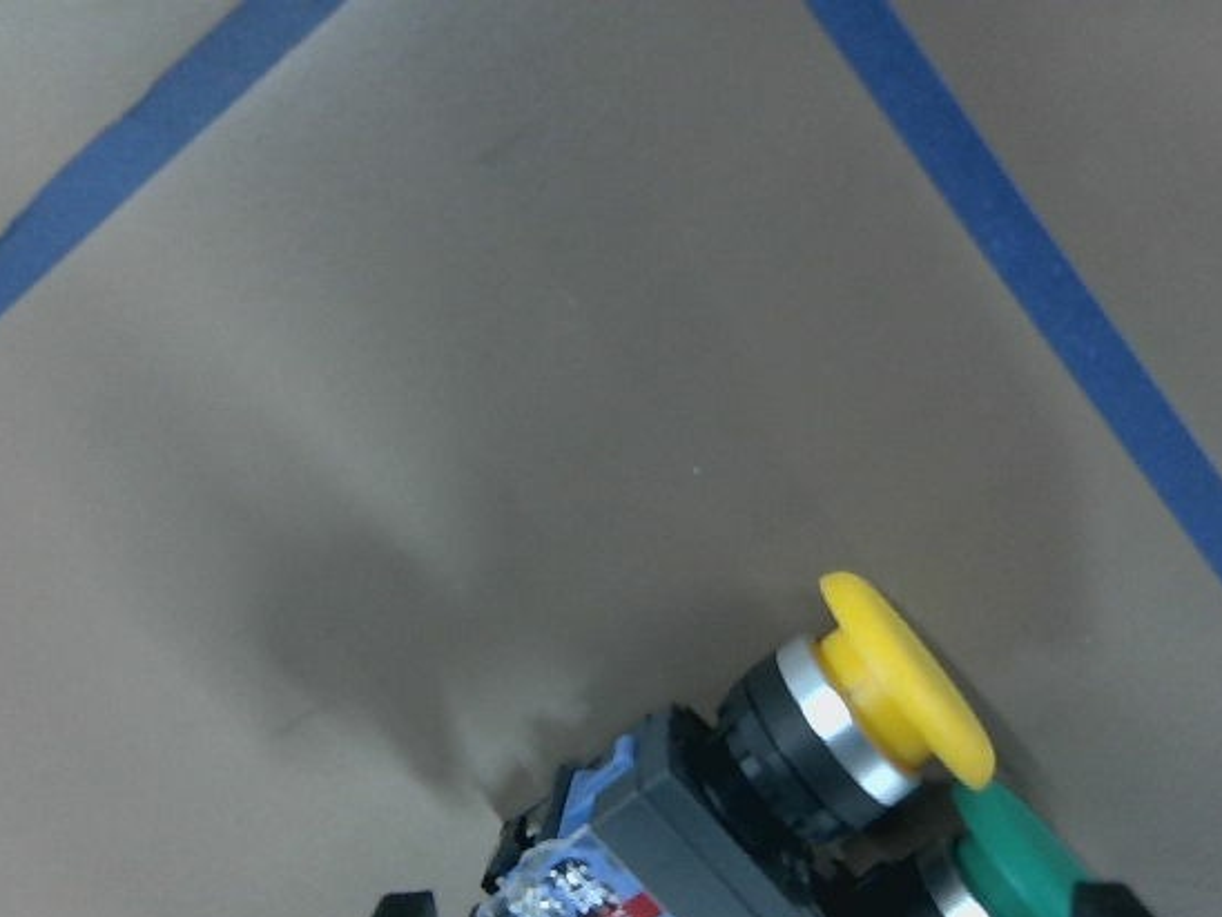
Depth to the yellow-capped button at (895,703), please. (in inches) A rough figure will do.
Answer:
6
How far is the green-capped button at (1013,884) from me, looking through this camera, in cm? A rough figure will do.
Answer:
16
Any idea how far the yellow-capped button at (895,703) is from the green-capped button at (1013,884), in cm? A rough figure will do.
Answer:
4
